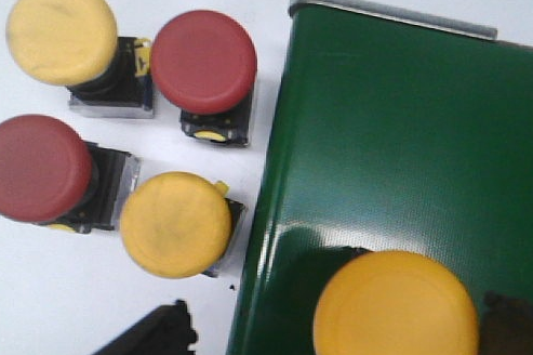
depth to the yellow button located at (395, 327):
12.0cm
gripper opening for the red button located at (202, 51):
3.7cm
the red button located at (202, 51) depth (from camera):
19.2cm
